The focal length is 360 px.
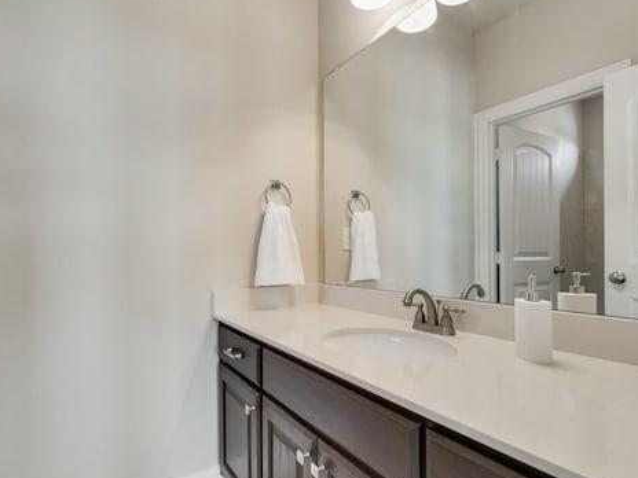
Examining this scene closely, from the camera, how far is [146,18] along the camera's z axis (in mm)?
1410

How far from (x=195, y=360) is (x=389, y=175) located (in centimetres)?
114

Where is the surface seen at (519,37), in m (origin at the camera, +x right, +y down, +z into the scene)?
(0.61, -0.61, 1.12)

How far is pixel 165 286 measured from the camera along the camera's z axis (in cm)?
141

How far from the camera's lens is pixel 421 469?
0.62 metres

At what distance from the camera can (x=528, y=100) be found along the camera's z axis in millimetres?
1084

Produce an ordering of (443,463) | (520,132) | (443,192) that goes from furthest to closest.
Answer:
1. (443,192)
2. (520,132)
3. (443,463)

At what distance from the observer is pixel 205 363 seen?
1.49 m

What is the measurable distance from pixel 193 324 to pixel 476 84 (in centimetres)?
139

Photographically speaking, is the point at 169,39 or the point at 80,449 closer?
the point at 80,449

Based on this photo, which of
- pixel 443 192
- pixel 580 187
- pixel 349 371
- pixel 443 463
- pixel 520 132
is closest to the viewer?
pixel 443 463

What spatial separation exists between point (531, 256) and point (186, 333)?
4.21ft

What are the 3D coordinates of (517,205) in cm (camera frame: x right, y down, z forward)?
(62, -10, 113)

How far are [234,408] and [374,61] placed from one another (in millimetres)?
1582

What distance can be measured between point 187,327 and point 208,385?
27 centimetres

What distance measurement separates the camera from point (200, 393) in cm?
147

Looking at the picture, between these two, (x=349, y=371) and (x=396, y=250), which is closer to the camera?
(x=349, y=371)

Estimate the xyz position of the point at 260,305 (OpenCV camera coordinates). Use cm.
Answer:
(-27, 31, 162)

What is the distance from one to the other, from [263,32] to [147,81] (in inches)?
24.3

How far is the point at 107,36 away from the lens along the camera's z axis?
4.37 ft

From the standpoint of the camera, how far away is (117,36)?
135 cm

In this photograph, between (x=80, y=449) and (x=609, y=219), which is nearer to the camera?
(x=609, y=219)

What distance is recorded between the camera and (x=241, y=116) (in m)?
1.61
